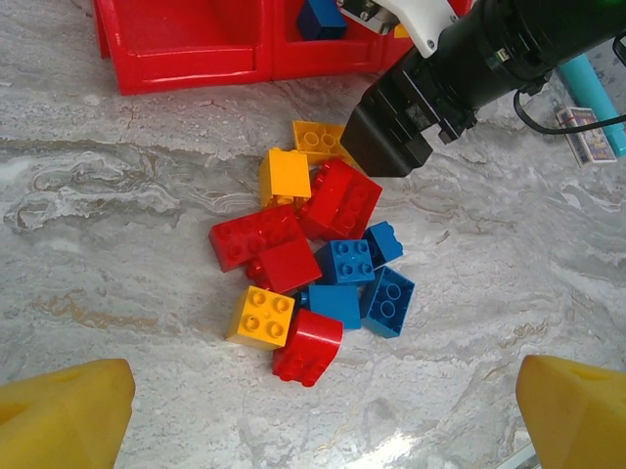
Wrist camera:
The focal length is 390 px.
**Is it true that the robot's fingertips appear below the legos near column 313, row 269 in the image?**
yes

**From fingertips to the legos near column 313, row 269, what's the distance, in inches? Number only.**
7.2

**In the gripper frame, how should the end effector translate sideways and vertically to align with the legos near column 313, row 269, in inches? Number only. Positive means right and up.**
[-0.2, -2.7]

